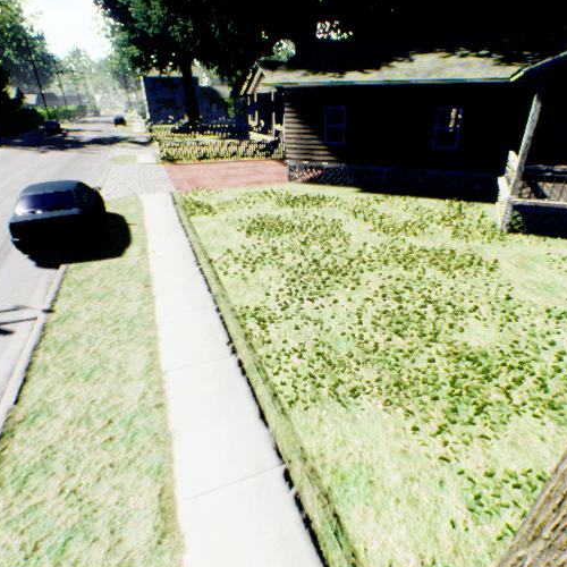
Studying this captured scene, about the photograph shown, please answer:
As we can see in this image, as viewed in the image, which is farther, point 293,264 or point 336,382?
point 293,264

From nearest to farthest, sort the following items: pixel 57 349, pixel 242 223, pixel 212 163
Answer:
1. pixel 57 349
2. pixel 242 223
3. pixel 212 163

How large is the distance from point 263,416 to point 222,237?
7829 millimetres

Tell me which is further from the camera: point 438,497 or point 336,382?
point 336,382

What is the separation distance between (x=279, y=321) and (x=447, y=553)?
445 cm

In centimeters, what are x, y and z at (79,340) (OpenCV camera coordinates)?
(-351, 101, 642)

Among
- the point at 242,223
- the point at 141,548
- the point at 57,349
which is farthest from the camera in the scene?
the point at 242,223

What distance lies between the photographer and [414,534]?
3349 millimetres

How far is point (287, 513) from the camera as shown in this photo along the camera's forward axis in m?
3.51

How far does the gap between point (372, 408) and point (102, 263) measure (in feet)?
25.7

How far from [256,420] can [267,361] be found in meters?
1.36

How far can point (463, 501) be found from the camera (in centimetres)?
362

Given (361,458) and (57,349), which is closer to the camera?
(361,458)

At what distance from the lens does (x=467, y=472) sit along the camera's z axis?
155 inches

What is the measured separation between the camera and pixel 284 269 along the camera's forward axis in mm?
9290

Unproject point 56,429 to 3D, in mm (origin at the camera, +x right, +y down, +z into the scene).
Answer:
(-2855, 1851, 4620)

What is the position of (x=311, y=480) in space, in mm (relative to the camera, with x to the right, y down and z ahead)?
(312, 2160, 3838)

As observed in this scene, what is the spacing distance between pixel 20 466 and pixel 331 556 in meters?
3.57

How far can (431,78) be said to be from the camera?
46.2 ft

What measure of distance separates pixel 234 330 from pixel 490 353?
4.45 metres

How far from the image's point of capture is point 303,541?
3259 mm

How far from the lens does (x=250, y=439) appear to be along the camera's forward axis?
14.3 feet

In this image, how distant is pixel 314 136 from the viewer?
59.3 feet
